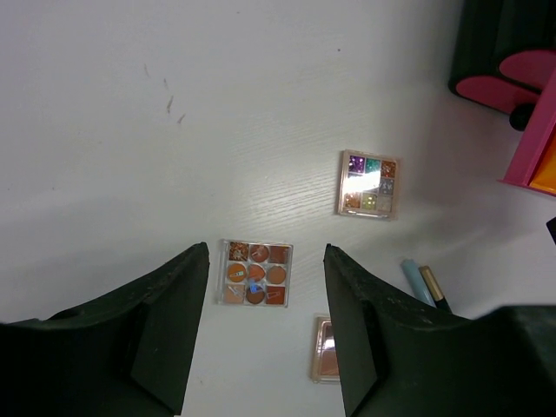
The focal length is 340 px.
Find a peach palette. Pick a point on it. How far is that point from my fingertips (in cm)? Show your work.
Where the fingertips would meet: pixel (265, 251), depth ≈ 14.9 cm
Peach palette: pixel (255, 268), depth ≈ 34.6 cm
Ahead = object depth - fingertip depth = 34.6 - 14.9 = 19.7 cm
Right of the fingertips ≈ -1.9 cm
Down from the fingertips ≈ 4.2 cm
Distance = √(ahead² + right² + down²) = √(19.7² + (-1.9)² + 4.2²) = 20.2 cm
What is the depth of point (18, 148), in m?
0.301
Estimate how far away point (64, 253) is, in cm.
30.8
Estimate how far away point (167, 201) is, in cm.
32.9
